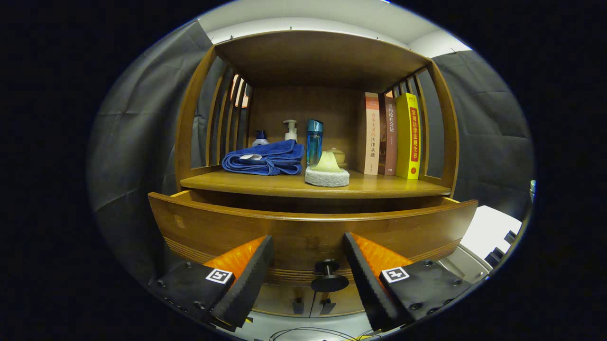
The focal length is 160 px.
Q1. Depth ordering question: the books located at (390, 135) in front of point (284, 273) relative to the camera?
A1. Nope

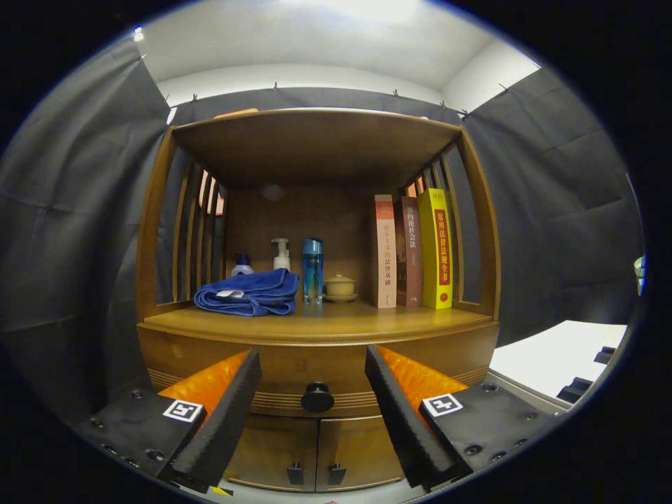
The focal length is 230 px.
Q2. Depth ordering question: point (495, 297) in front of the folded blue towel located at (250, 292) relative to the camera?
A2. Yep

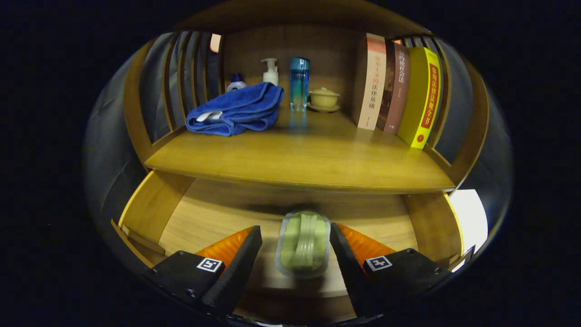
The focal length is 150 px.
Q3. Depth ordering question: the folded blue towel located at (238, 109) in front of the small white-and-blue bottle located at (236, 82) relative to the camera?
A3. Yep

